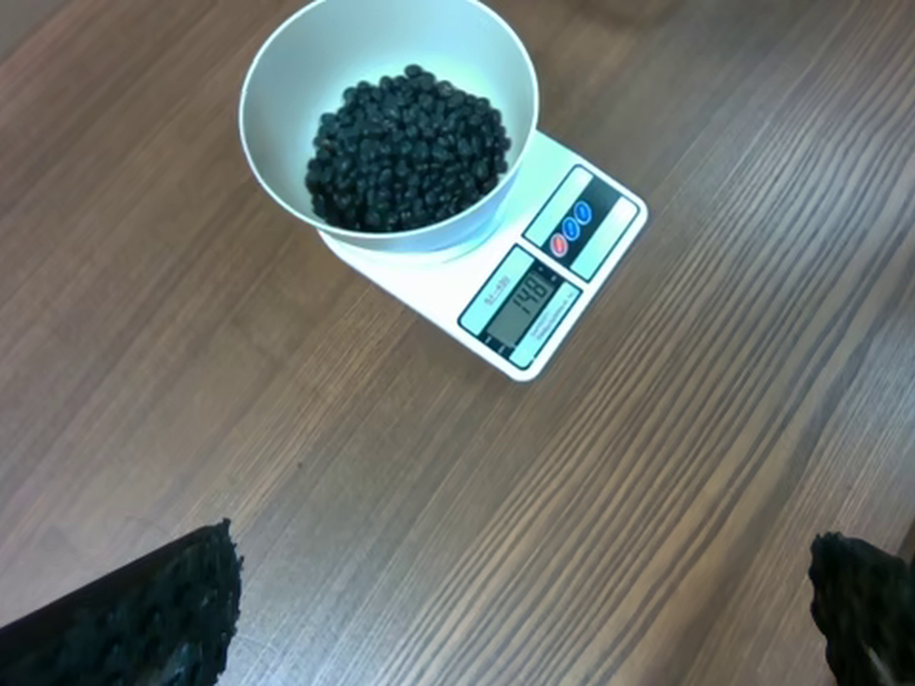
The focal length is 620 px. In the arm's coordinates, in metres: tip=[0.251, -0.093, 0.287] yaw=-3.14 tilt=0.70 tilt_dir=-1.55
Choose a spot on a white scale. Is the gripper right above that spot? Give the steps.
White scale: at (506, 288)
Going straight down, the gripper lands at: (547, 516)
Error right in the image ≈ -0.028 m
Error up in the image ≈ 0.144 m
Image right, in the arm's axes = (cos(yaw), sin(yaw)) = (cos(-3.14), sin(-3.14)) = (-1.000, -0.002)
Image up, in the arm's axes = (-sin(yaw), cos(yaw)) = (0.002, -1.000)
Move = error right × image right + error up × image up = -0.028 × (-1.000, -0.002) + 0.144 × (0.002, -1.000) = (0.028, -0.144) m
Goal = tip + move = (0.251, -0.093) + (0.028, -0.144) = (0.279, -0.237) m
Length of the move = √(0.028² + (-0.144)²) = 0.147 m
Lined up (within 0.02 m)? 0.147 ≥ 0.02, so no
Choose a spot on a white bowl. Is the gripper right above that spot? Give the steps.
White bowl: at (349, 40)
Going straight down, the gripper lands at: (547, 516)
Error right in the image ≈ -0.126 m
Error up in the image ≈ 0.289 m
Image right, in the arm's axes = (cos(yaw), sin(yaw)) = (cos(-3.14), sin(-3.14)) = (-1.000, -0.002)
Image up, in the arm's axes = (-sin(yaw), cos(yaw)) = (0.002, -1.000)
Move = error right × image right + error up × image up = -0.126 × (-1.000, -0.002) + 0.289 × (0.002, -1.000) = (0.127, -0.289) m
Goal = tip + move = (0.251, -0.093) + (0.127, -0.289) = (0.378, -0.382) m
Length of the move = √(0.127² + (-0.289)²) = 0.316 m
Lined up (within 0.02 m)? 0.316 ≥ 0.02, so no
